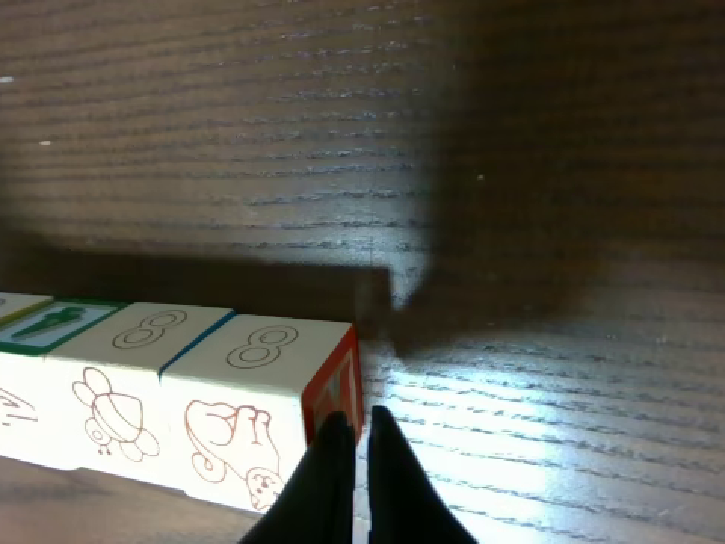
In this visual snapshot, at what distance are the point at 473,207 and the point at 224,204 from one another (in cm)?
5.4

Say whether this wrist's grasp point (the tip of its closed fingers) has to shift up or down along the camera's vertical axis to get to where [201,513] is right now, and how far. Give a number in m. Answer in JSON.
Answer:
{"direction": "down", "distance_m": 0.038}

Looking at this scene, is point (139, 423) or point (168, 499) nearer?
point (139, 423)

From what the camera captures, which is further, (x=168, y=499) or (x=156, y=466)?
(x=168, y=499)

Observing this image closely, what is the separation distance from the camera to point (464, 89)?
0.087 meters

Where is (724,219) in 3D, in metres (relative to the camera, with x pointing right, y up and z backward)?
(0.060, 0.009, -0.082)

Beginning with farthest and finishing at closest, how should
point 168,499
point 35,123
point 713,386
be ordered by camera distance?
point 168,499, point 35,123, point 713,386

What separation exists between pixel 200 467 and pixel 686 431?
9.5cm

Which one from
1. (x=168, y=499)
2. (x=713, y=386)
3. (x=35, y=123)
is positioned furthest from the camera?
(x=168, y=499)

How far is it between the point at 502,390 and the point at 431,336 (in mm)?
19

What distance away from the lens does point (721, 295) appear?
0.281 feet

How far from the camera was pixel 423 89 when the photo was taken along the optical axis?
89 millimetres

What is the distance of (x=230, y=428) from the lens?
92 mm

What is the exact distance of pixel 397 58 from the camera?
0.088 meters

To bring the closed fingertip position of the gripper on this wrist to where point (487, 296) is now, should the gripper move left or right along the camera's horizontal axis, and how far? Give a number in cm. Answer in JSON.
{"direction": "right", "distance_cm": 2.8}

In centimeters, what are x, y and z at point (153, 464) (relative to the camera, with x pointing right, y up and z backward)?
(-4.4, -4.1, -10.2)

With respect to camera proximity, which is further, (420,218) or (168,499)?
(168,499)

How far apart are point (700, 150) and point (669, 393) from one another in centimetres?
4.5

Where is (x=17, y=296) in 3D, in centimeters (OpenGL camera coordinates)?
(-9.6, -0.7, -13.2)

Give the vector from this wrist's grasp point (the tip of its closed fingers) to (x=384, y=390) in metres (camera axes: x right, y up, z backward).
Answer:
(0.008, 0.008, -0.017)

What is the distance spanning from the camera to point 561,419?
0.102 meters

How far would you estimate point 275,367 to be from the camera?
0.094 m

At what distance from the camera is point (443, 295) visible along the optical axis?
0.100 metres

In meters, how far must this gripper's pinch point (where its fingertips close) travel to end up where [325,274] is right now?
0.036

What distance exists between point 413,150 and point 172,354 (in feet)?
0.207

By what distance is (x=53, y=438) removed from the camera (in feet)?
0.358
